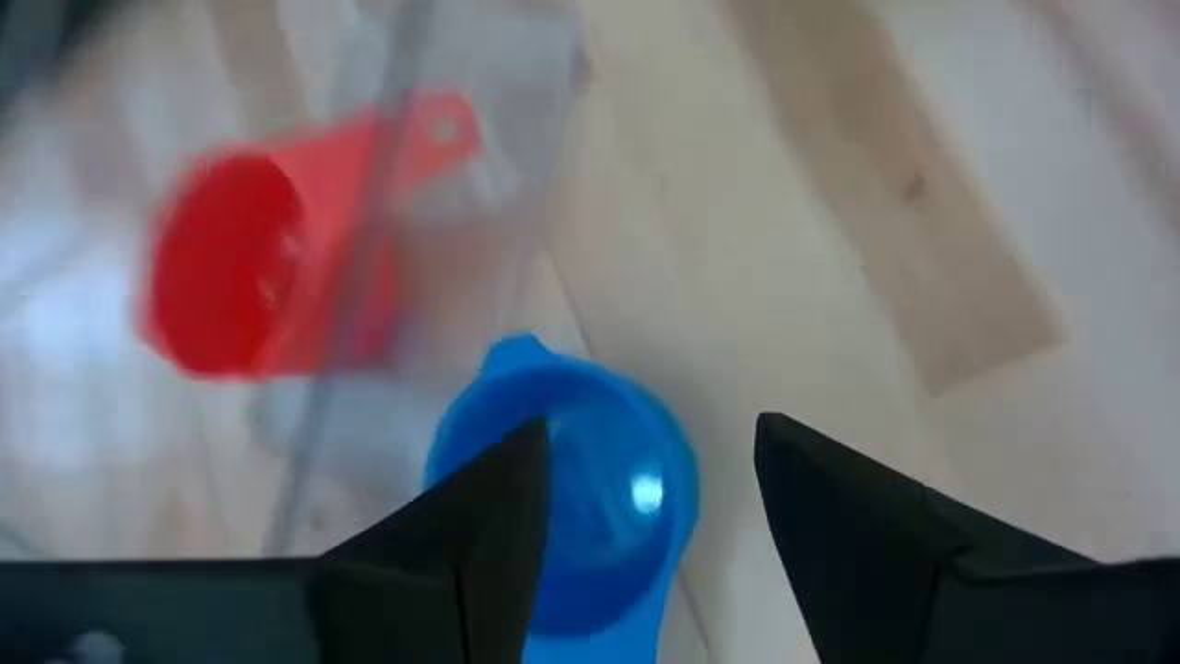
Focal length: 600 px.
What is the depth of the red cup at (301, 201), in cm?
21.9
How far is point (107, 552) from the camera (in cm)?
30.7
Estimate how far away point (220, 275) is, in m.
0.243
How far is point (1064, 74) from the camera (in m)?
0.175
